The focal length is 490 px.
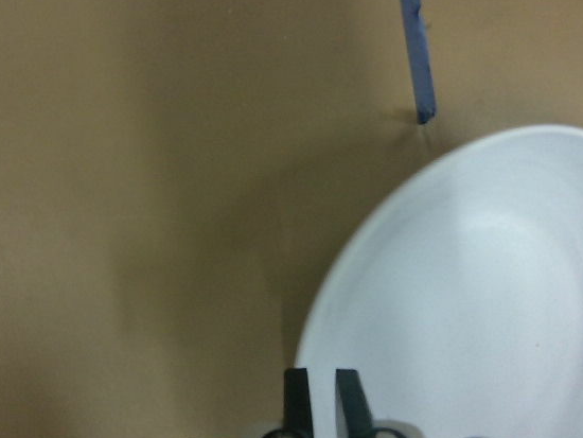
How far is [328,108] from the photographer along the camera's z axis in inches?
7.70

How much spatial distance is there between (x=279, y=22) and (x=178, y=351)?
0.129m

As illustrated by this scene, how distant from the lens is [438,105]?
213 mm

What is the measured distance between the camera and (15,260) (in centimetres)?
16.2

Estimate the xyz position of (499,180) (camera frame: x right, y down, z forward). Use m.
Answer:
(0.089, -0.016, 0.212)

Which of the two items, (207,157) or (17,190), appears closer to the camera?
(17,190)

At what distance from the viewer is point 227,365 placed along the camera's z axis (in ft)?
0.632

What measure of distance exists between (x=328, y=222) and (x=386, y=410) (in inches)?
3.34

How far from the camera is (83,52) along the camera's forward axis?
0.162m

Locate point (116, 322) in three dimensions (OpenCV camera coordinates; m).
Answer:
(-0.063, 0.038, 0.176)

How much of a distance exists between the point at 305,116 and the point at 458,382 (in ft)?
0.446

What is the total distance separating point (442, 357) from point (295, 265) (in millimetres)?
80

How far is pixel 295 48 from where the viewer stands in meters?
0.188

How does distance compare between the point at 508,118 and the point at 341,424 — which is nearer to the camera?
the point at 341,424

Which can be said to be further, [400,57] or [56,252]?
[400,57]

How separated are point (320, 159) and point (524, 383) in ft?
0.483

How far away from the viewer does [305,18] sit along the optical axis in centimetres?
18.8

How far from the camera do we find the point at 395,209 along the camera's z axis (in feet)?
0.645

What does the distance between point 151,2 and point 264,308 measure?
119 millimetres

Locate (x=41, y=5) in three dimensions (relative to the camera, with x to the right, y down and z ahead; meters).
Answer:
(-0.080, -0.068, 0.156)

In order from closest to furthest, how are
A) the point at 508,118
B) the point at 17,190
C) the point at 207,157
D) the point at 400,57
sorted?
the point at 17,190, the point at 207,157, the point at 400,57, the point at 508,118

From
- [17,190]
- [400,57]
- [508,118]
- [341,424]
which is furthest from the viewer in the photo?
[508,118]

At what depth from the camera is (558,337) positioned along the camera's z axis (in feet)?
0.785
